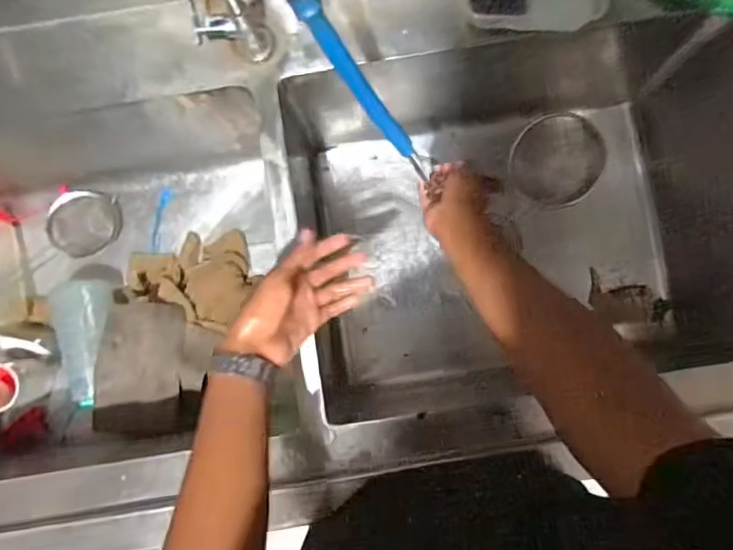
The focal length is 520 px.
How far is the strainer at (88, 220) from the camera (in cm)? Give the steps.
Endpoints: (45, 224), (122, 224)
Real size ≈ 13.5 cm
Size in the image = 122 - 45 = 77 px
Distance = focal length · real size / size in the image = 520 · 13.5 / 77 = 91.2 cm
